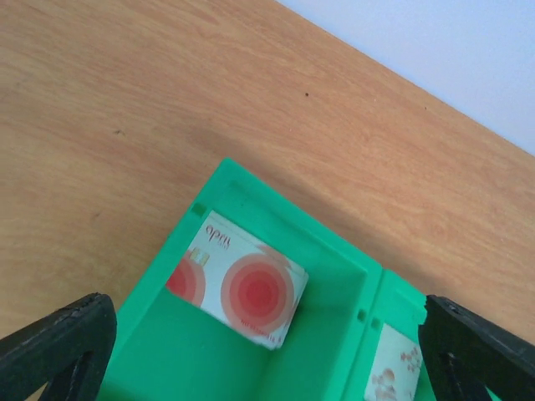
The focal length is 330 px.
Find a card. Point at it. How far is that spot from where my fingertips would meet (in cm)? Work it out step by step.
Where the fingertips would meet: pixel (267, 313), depth: about 9.5 cm
Card: pixel (231, 275), depth: about 21.9 cm
Ahead = object depth - fingertip depth = 21.9 - 9.5 = 12.4 cm
Right of the fingertips: about -2.3 cm
Down from the fingertips: about 1.8 cm
Distance = sqrt(ahead^2 + right^2 + down^2) = sqrt(12.4^2 + (-2.3)^2 + 1.8^2) = 12.7 cm
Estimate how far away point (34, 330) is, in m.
0.07
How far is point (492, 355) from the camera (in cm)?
6.4
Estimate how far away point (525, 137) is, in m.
0.44
